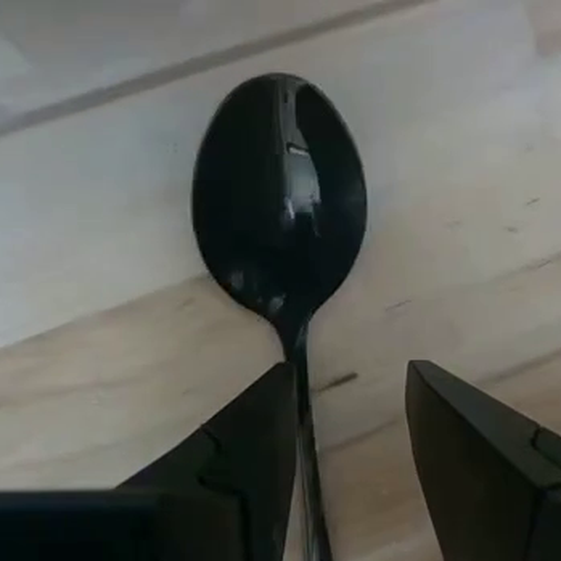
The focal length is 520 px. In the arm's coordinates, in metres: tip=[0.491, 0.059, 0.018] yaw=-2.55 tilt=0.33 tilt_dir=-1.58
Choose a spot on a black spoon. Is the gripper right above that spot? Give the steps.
Black spoon: pixel (278, 203)
Where the gripper would land: (333, 362)
Gap right in the picture ≈ -0.017 m
Gap up in the picture ≈ 0.038 m
Picture right, in the arm's axes = (cos(yaw), sin(yaw)) = (cos(-2.55), sin(-2.55)) = (-0.830, -0.558)
Picture up, in the arm's axes = (-sin(yaw), cos(yaw)) = (0.558, -0.830)
Move = gap right × picture right + gap up × picture up = -0.017 × (-0.830, -0.558) + 0.038 × (0.558, -0.830) = (0.035, -0.022) m
Goal = tip + move = (0.491, 0.059) + (0.035, -0.022) = (0.526, 0.037) m
Length of the move = √(0.035² + (-0.022)²) = 0.041 m
Lined up (within 0.02 m)? 0.041 ≥ 0.02, so no
